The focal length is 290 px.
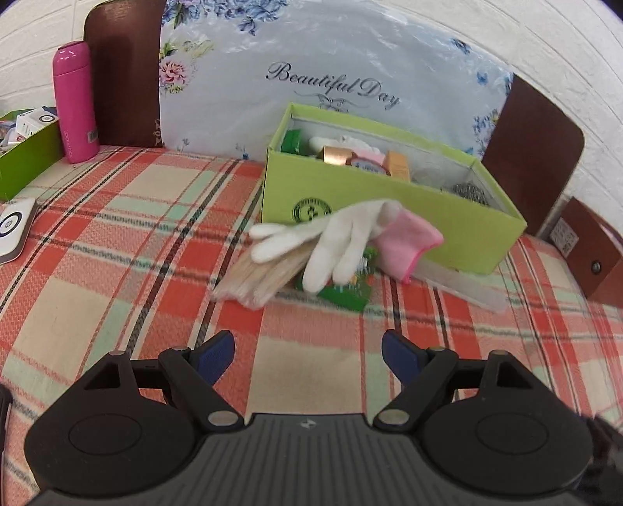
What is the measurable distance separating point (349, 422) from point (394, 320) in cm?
19.1

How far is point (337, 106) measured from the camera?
0.337m

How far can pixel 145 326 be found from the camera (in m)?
0.189

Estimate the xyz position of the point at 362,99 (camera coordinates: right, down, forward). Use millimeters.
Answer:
(71, -212, 326)

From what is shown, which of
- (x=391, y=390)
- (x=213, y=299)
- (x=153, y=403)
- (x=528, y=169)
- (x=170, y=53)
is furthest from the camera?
(x=528, y=169)

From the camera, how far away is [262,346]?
0.663ft

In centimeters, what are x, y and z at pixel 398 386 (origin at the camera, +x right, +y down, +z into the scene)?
(6.9, 9.2, 19.6)

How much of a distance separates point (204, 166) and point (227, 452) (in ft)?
1.201

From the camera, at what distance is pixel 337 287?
22.7 centimetres

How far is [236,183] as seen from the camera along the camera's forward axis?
0.332 m

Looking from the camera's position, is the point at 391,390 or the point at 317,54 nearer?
the point at 391,390

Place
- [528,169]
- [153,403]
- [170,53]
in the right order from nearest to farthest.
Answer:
[153,403] → [170,53] → [528,169]

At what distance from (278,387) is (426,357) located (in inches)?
4.61

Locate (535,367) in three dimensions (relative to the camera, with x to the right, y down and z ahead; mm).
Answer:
(251, 114, 229)

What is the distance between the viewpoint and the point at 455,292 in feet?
0.903

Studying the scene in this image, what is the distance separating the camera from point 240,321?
0.697 ft

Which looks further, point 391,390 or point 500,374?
point 391,390

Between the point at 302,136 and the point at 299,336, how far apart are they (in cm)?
26.1

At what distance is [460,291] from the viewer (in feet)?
0.906

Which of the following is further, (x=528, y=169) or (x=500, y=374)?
(x=528, y=169)

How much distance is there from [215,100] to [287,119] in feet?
0.389

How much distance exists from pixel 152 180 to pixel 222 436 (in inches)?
13.39

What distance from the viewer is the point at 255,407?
0.169 meters
